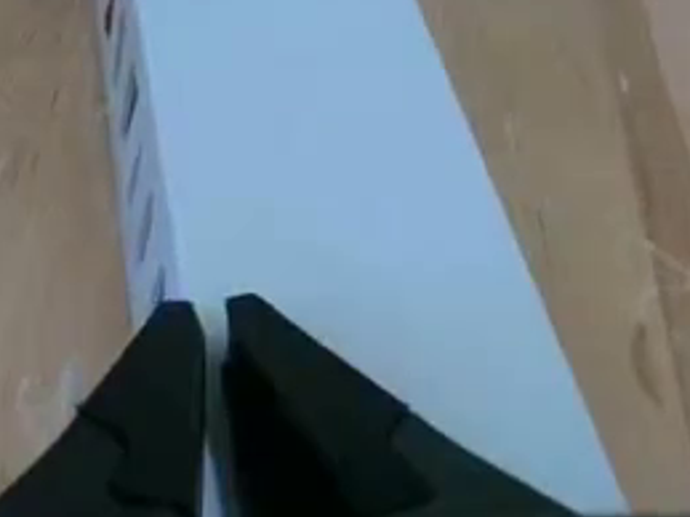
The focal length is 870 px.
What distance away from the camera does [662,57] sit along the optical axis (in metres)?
0.240

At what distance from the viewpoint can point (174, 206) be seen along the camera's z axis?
11.1cm

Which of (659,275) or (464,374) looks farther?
(659,275)

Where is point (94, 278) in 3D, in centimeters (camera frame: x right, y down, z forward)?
(-4.7, 0.4, 15.9)

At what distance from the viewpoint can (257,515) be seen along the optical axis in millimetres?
93

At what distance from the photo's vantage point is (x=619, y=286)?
0.195 metres

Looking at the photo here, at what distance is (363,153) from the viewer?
12.6 cm

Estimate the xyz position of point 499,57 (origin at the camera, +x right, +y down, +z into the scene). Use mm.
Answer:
(37, -50, 223)

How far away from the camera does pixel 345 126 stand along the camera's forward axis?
0.128 metres

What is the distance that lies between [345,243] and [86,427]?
0.172 ft

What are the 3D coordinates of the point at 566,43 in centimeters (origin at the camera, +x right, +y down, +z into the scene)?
(5.4, -5.4, 23.3)

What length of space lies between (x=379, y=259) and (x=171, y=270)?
27mm

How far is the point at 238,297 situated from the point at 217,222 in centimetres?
1.0

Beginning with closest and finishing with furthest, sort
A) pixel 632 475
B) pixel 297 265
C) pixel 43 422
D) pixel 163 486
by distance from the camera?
pixel 163 486 → pixel 297 265 → pixel 43 422 → pixel 632 475

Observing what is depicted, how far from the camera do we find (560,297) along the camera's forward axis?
7.43 inches

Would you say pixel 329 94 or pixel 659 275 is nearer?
pixel 329 94

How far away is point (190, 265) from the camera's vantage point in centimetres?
10.7

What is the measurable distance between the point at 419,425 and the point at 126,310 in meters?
0.092

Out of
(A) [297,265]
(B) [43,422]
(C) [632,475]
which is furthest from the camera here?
(C) [632,475]

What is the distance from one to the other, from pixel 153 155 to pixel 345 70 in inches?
1.34

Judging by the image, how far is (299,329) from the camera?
0.101 meters

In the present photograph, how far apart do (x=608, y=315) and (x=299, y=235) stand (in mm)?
96

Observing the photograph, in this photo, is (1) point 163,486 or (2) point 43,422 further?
(2) point 43,422
